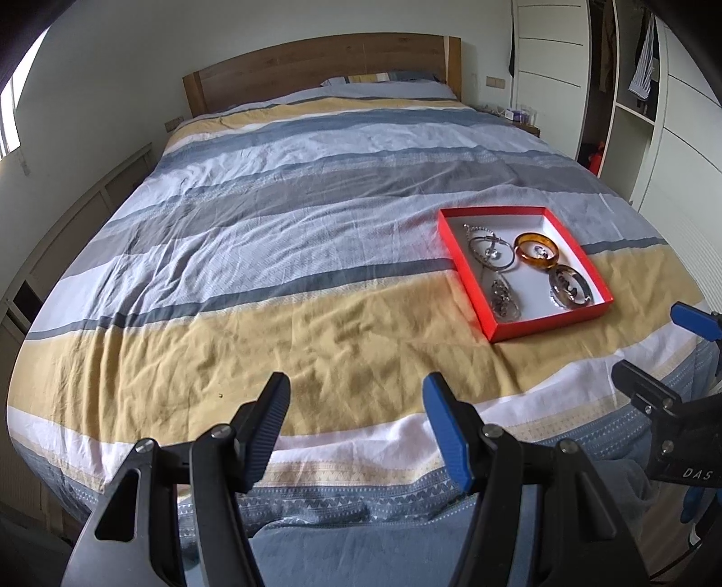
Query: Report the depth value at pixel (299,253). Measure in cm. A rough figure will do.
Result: 38 cm.
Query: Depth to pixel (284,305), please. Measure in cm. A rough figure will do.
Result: 32 cm.
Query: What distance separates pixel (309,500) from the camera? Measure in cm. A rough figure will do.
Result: 17 cm.
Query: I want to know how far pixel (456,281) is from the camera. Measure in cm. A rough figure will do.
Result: 33 cm.
